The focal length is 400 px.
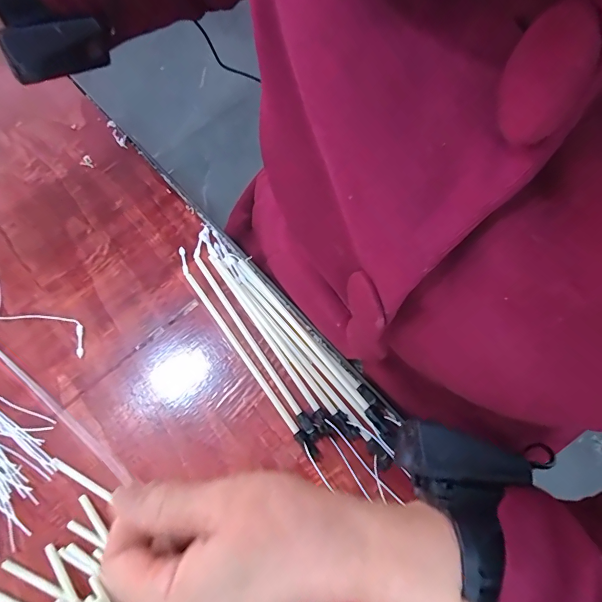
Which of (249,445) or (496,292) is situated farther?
(249,445)

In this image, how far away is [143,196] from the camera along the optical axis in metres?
0.415

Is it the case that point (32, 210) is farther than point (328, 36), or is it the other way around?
point (32, 210)

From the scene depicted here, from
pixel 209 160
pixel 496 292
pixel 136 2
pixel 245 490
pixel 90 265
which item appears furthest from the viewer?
pixel 209 160

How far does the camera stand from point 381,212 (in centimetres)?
17.5

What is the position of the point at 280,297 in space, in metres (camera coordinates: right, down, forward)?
(-0.020, -0.004, 0.373)

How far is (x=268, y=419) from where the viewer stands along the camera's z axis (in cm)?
33.5

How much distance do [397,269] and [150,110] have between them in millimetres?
1271

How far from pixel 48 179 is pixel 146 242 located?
0.142 meters

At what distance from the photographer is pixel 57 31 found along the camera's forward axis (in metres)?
0.284

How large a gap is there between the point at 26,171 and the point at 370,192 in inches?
16.87

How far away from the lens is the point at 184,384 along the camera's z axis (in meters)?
0.348

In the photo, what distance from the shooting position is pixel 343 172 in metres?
0.183

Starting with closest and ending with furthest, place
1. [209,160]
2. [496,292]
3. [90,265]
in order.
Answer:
[496,292] → [90,265] → [209,160]

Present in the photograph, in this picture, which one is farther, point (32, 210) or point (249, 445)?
point (32, 210)

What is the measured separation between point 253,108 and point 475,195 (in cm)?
134.7

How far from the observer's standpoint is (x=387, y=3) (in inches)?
5.72

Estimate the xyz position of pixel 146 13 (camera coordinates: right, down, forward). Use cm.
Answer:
(-12.8, -23.8, 32.8)

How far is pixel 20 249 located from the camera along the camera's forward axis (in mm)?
401

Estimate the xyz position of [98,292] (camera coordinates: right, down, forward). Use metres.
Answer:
(-0.194, -0.008, 0.380)

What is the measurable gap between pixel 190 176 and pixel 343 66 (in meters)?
1.142

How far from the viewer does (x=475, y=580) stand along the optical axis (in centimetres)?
17.0

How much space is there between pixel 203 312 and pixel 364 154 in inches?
9.61
